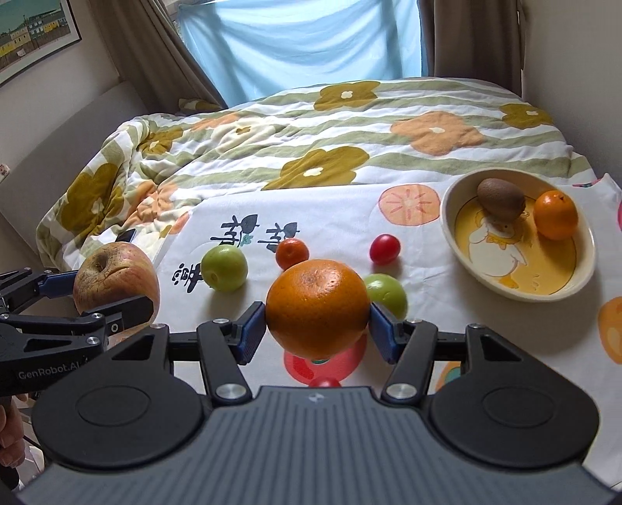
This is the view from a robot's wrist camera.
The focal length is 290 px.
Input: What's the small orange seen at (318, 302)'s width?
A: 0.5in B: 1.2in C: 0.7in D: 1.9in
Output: D: 1.9in
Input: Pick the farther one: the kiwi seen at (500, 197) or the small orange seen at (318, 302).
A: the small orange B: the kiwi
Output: B: the kiwi
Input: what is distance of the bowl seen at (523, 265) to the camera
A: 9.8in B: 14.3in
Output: A: 9.8in
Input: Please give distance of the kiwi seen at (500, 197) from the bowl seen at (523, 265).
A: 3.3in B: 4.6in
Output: A: 3.3in
